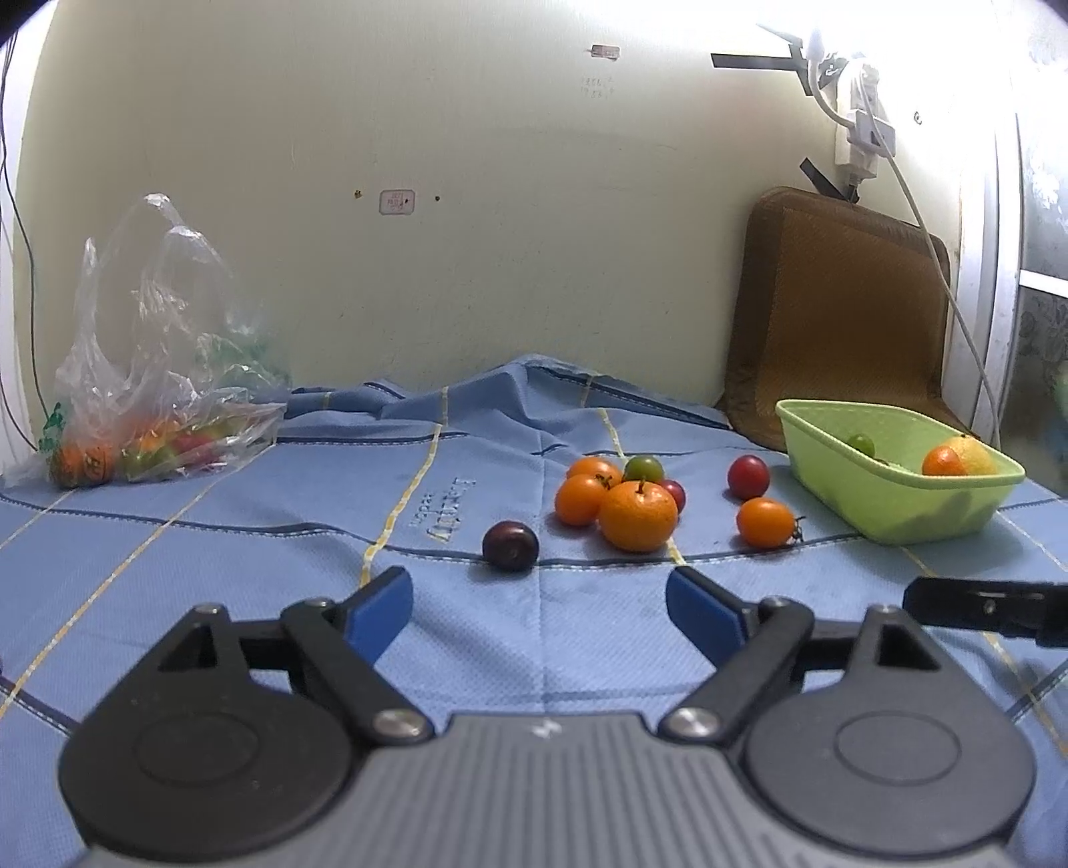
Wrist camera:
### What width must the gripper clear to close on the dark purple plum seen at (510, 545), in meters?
0.028 meters

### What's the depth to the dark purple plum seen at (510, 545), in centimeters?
23.2 centimeters

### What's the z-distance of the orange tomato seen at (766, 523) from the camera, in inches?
9.9 inches

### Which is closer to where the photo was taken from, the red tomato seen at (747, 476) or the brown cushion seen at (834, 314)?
the red tomato

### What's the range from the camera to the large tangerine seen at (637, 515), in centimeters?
24.4 centimeters

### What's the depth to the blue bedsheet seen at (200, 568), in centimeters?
21.2 centimeters

